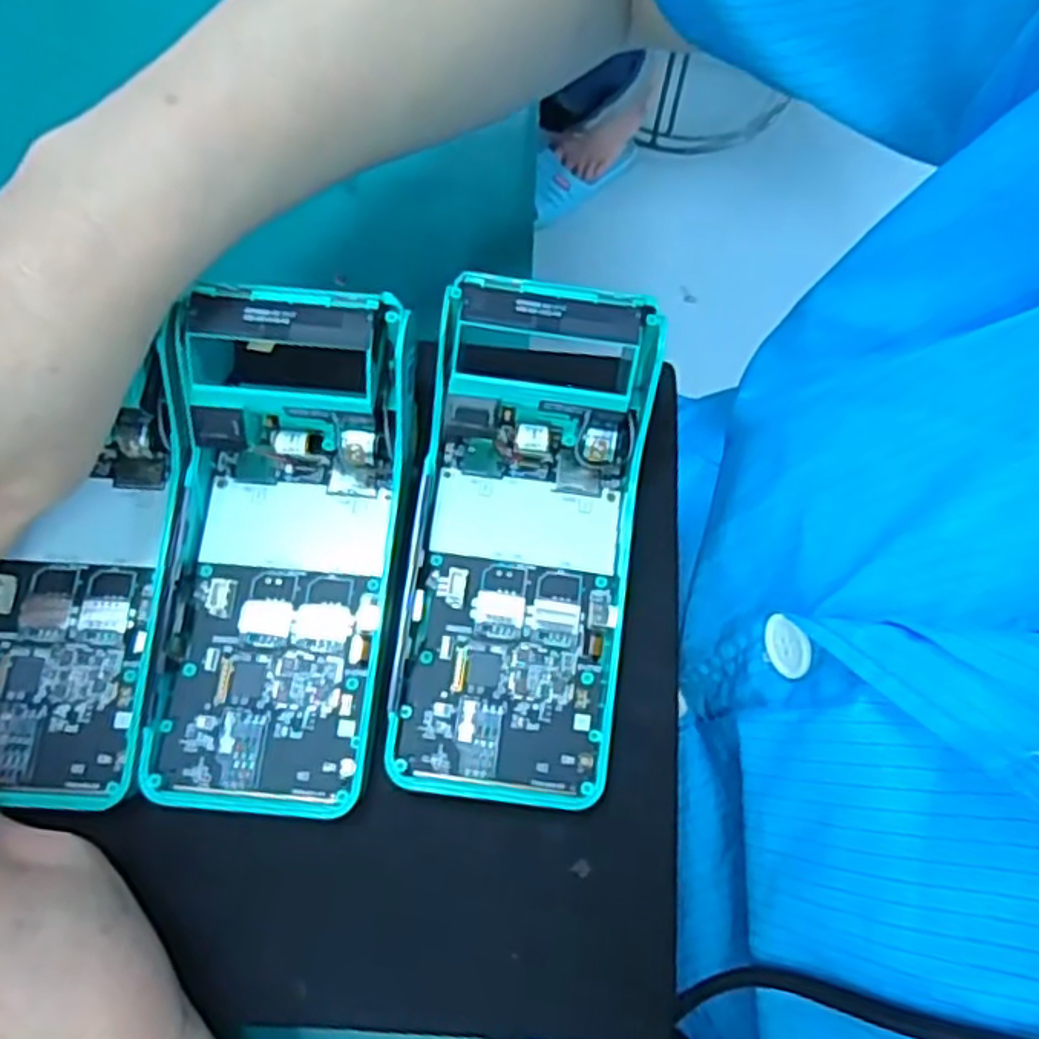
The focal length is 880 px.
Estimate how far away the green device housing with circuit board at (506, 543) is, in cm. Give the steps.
Endpoints: (560, 286), (492, 803)
Real span ≈ 17.8 cm
Apparent span = √((560 − 492)² + (803 − 286)²) = 521 px
Distance = focal length × real span ÷ apparent span = 880 × 17.8 ÷ 521 = 30.1 cm
